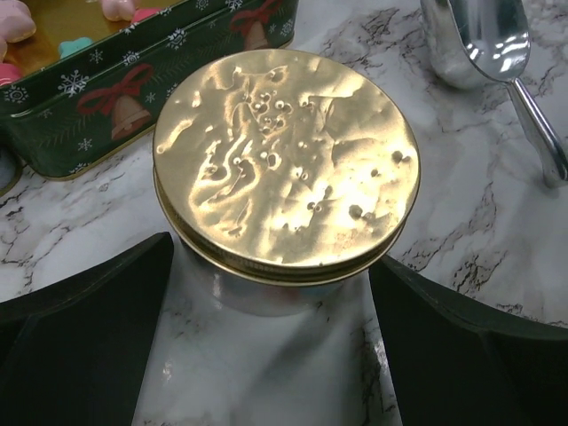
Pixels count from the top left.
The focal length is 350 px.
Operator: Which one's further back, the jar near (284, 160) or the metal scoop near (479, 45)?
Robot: the metal scoop
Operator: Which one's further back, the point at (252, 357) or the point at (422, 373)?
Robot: the point at (252, 357)
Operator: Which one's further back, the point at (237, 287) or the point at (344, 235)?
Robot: the point at (237, 287)
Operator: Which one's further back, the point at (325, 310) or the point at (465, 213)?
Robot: the point at (465, 213)
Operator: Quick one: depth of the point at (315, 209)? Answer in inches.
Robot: approximately 3.8 in
